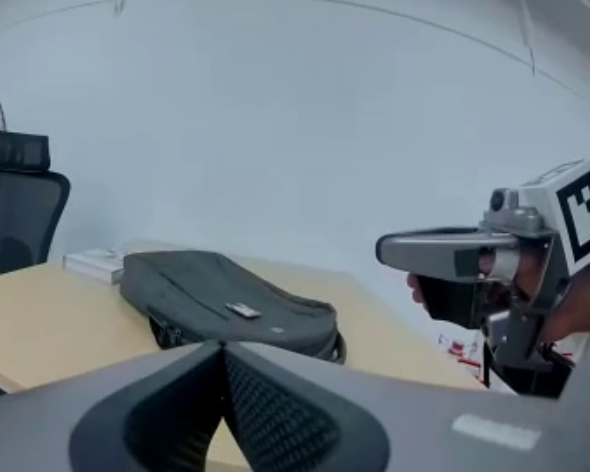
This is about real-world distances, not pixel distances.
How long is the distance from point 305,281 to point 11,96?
194.4 centimetres

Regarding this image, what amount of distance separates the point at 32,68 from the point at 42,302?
161.8 cm

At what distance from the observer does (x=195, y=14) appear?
3.302ft

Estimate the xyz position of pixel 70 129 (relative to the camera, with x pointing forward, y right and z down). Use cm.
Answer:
(95.5, -111.8, -55.7)

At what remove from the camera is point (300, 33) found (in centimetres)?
109.8

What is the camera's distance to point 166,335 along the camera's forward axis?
1.110 feet

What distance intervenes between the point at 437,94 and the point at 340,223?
2.738 ft

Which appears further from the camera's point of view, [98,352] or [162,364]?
[98,352]

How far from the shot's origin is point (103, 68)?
3.126 feet

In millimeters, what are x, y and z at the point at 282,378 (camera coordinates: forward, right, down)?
(82, -2, 47)

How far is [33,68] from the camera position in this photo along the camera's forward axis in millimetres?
854

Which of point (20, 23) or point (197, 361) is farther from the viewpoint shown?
point (20, 23)

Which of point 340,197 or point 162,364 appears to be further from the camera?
point 340,197

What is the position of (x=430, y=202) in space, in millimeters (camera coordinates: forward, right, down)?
(1258, 650, -148)

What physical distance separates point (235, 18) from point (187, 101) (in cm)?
51.1

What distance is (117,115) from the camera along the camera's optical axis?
0.997 m

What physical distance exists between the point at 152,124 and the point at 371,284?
1.266 metres

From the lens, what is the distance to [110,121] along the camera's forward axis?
3.258ft

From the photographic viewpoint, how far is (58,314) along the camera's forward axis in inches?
12.36

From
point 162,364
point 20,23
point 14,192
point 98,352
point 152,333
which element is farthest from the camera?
point 20,23

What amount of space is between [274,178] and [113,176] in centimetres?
76.8

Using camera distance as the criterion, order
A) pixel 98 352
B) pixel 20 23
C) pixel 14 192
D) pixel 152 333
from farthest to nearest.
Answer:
1. pixel 20 23
2. pixel 14 192
3. pixel 152 333
4. pixel 98 352

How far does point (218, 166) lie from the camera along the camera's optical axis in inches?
43.24
